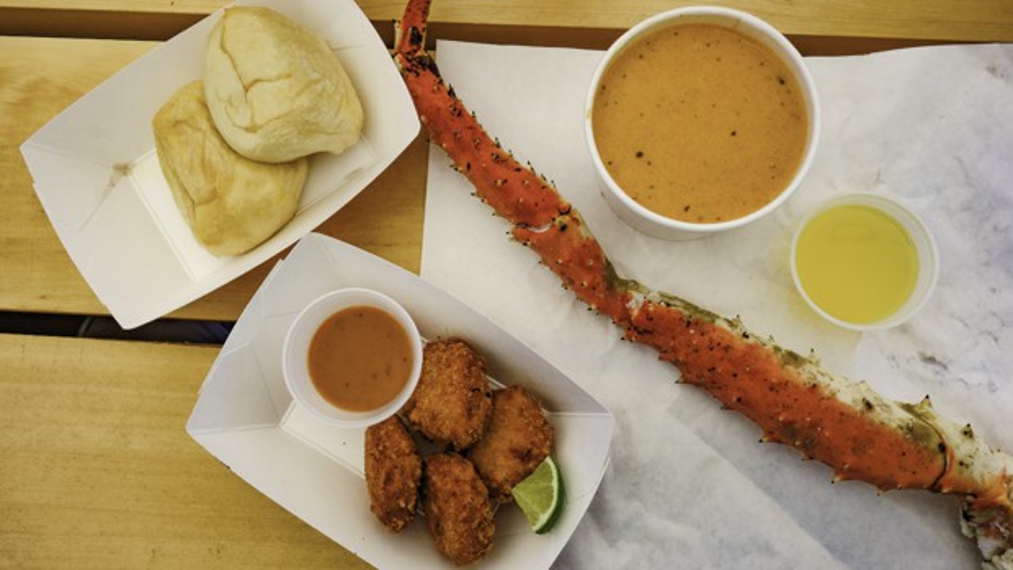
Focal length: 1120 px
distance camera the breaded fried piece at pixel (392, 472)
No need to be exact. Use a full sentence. The photo places the breaded fried piece at pixel (392, 472) at a depth of 47 centimeters.
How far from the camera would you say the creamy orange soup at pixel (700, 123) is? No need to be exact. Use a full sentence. The z-distance from the camera to the creamy orange soup at pixel (700, 123) is 44 centimeters.
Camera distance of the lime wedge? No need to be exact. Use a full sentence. In camera coordinates, the lime wedge has a depth of 46 centimeters.
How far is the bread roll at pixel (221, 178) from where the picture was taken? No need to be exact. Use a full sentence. Along the camera's viewing axis, the bread roll at pixel (221, 178) is 48 centimeters out.
